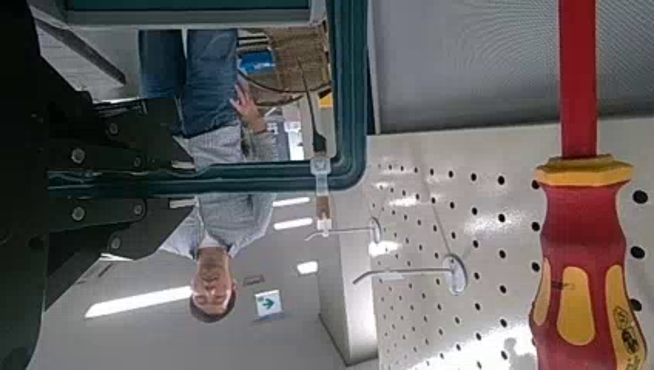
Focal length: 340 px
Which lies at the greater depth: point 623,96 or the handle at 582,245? point 623,96
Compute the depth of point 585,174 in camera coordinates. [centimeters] 10.3 centimeters
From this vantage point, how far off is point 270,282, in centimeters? 318.1 centimeters
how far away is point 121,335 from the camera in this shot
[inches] 110.0 inches
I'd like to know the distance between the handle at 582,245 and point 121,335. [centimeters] 347.3 centimeters
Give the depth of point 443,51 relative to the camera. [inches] 13.1 inches
